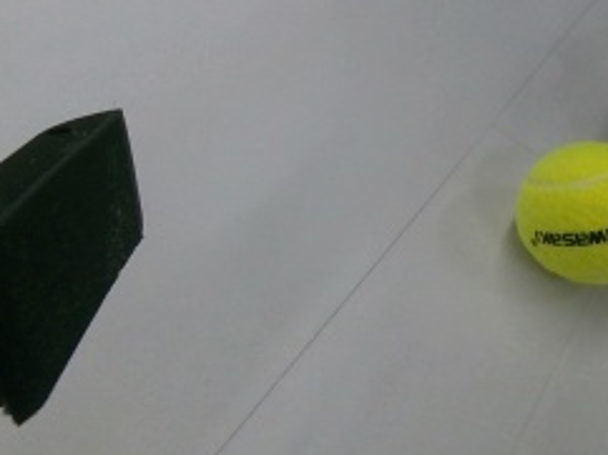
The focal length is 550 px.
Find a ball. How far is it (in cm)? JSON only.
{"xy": [581, 214], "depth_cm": 23.1}
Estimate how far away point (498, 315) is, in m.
0.255
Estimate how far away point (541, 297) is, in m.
0.265
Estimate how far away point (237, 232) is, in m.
0.257
